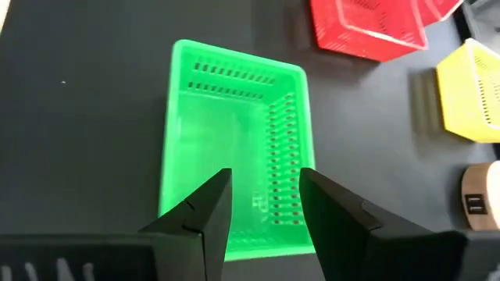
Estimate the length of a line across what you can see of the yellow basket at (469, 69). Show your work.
True size ≈ 15.5 cm
Opposite edges: (468, 39), (468, 138)
Size in pixels = 138 - 39 = 99 px
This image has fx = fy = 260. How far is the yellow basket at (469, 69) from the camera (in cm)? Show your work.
Distance from the camera = focal length * true size / size in pixels = 260 * 15.5 / 99 = 40.7 cm
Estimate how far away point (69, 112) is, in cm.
20.0
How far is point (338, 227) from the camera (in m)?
0.07
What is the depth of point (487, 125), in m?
0.36
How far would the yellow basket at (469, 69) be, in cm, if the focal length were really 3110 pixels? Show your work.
Distance from the camera = focal length * true size / size in pixels = 3110 * 15.5 / 99 = 486.9 cm
